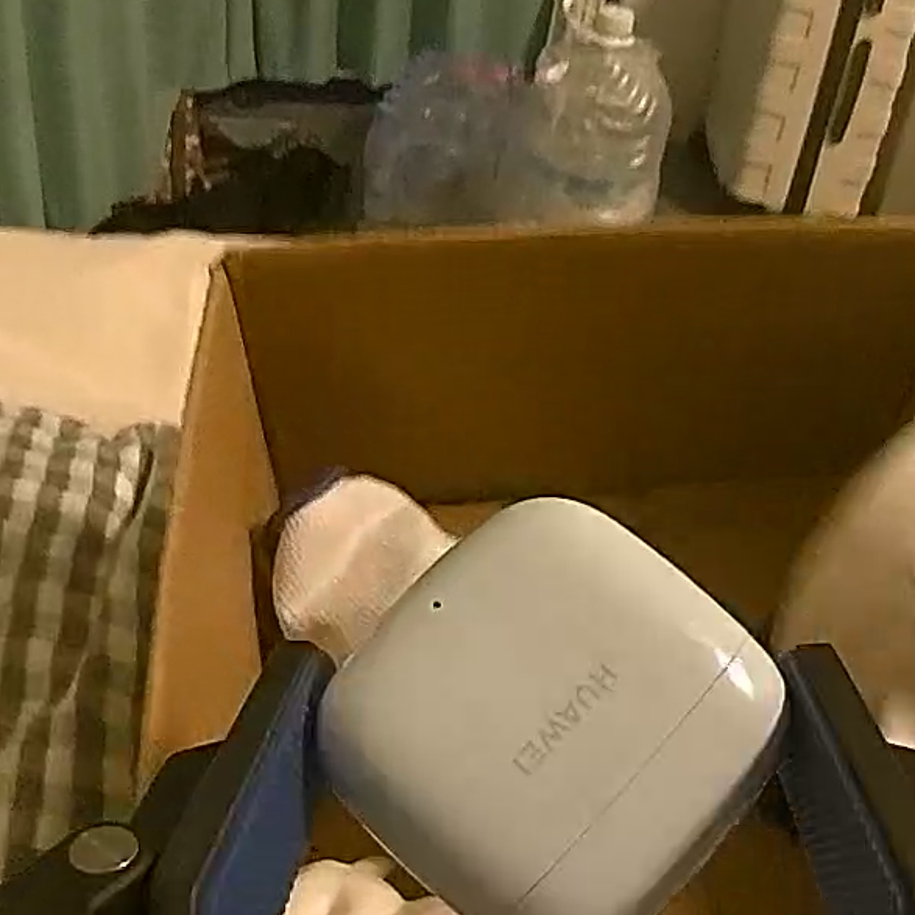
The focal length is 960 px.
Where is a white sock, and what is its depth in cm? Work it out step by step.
Location: (348, 546)
Edges: (280, 629), (403, 492)
Apparent size = sqrt((403 - 280)**2 + (629 - 492)**2) = 184 px
True size ~ 5.0 cm
Distance from the camera = focal length * true size / apparent size = 960 * 5.0 / 184 = 26.1 cm
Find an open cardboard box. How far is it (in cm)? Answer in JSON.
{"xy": [589, 321], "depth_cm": 26.4}
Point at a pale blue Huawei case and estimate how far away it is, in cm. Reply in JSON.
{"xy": [551, 727], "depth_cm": 10.1}
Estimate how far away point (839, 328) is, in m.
0.28
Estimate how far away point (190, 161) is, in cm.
166.5
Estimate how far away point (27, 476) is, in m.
0.31
